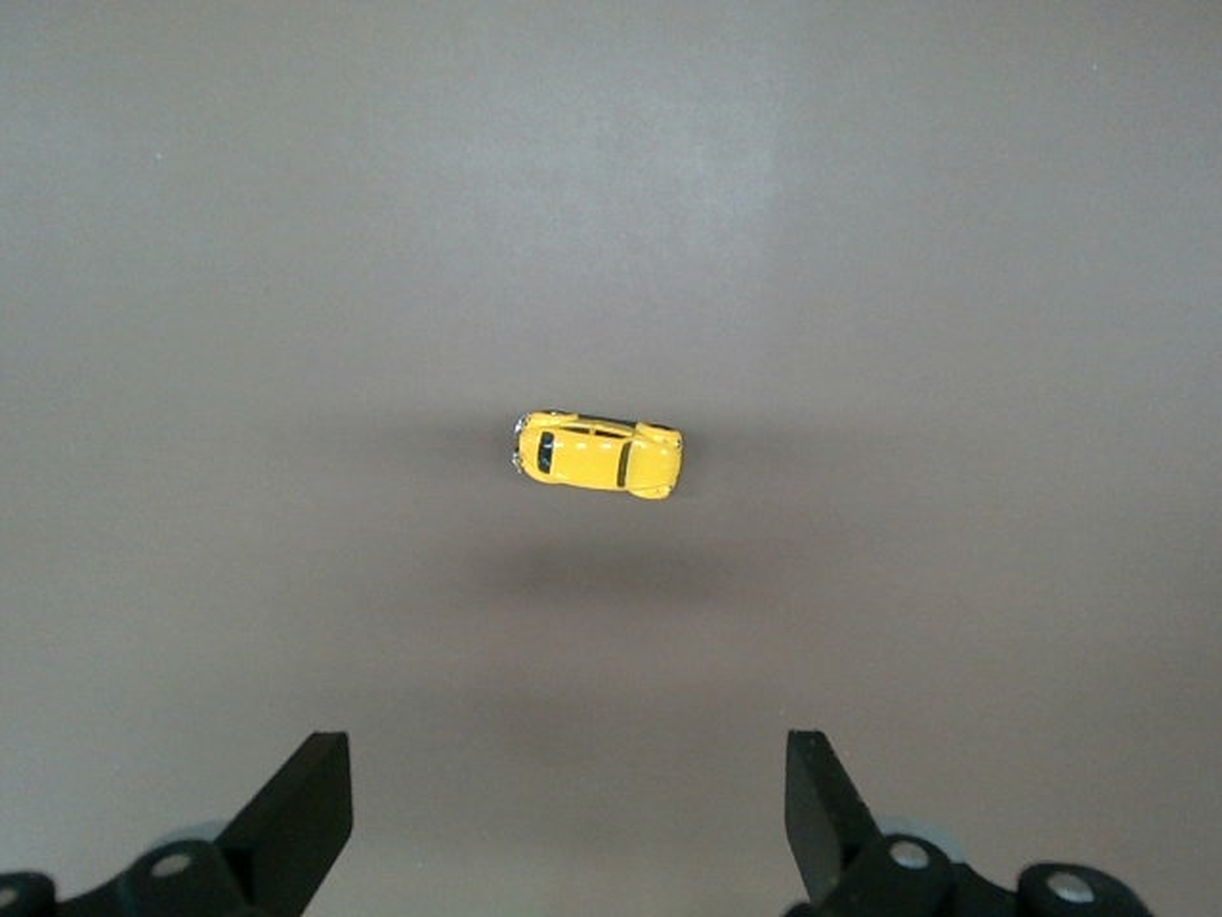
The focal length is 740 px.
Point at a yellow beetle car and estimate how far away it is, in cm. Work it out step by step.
Position in the image: (579, 449)
Endpoints: (515, 442), (680, 465)
Size in the image = √((680 − 515)² + (465 − 442)²) = 167 px
Physical size ≈ 10.5 cm
Depth = focal length × physical size ÷ size in the image = 740 × 10.5 ÷ 167 = 46.5 cm
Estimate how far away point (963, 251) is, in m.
0.460
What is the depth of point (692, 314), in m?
0.472
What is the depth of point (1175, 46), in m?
0.429
